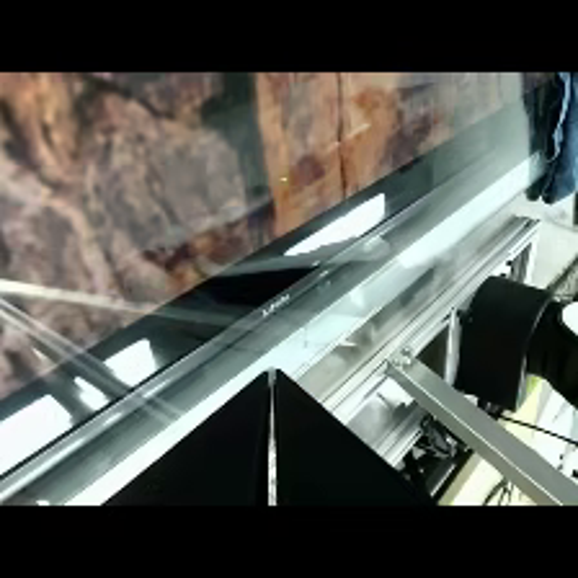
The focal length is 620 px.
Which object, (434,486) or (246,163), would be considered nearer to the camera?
(246,163)

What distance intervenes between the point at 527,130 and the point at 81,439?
24.63 inches

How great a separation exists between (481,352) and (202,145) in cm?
45.1

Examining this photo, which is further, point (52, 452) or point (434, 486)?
point (434, 486)

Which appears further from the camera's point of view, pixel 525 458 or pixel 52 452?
pixel 525 458

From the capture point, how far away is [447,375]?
69.1 cm

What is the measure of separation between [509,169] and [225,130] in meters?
0.451

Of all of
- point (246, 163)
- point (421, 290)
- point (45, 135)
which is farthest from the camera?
point (421, 290)

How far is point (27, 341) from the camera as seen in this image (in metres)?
0.299

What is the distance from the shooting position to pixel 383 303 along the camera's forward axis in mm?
552

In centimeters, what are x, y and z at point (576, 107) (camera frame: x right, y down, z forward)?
(37.3, -23.4, 75.3)

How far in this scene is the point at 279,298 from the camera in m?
0.449

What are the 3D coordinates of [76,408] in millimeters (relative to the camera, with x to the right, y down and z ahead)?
(-105, 60, 337)

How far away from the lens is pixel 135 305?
13.58 inches

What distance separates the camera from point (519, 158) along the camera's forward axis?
71.3 centimetres

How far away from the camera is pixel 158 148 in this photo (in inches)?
12.69

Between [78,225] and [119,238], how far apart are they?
0.025 meters

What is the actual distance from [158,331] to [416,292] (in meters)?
0.342

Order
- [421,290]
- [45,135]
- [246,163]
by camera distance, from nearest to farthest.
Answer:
[45,135]
[246,163]
[421,290]

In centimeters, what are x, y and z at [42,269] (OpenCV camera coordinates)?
(-10.7, -1.4, 29.3)

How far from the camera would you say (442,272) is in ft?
2.168

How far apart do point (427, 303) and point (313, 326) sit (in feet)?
0.689

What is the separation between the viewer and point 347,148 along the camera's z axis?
1.490 ft
